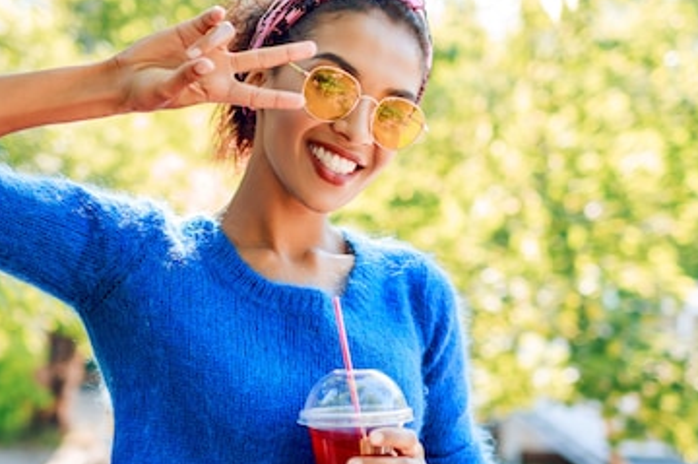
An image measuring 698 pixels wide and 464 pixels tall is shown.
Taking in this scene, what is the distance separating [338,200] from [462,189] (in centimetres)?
430

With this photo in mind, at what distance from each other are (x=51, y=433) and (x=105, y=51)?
7700mm

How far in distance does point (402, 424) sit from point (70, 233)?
1.64 ft

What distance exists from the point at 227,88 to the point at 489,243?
14.9 ft

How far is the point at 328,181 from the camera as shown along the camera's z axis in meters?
1.42

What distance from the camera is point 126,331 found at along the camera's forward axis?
1318 millimetres

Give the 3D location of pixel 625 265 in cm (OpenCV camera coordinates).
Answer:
(150, 18, 571)

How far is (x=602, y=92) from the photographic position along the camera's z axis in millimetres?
5774

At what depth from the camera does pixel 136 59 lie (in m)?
1.32

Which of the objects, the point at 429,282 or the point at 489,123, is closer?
the point at 429,282

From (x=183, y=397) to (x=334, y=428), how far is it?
0.67ft

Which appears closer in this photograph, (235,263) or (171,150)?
(235,263)

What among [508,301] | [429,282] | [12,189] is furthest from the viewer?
[508,301]

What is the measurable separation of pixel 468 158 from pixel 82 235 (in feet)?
15.4

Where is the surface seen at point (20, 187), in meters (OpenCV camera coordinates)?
(-0.41, -0.06, 1.27)

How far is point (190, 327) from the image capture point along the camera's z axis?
131 cm

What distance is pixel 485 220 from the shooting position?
5.69 meters

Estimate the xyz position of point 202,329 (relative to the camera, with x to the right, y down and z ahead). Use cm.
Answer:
(-19, 13, 131)

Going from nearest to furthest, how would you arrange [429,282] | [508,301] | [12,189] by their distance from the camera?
[12,189] < [429,282] < [508,301]

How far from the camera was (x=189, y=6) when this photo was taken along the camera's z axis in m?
5.34

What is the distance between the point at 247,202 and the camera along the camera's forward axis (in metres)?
1.50

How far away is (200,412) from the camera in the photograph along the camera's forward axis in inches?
50.8
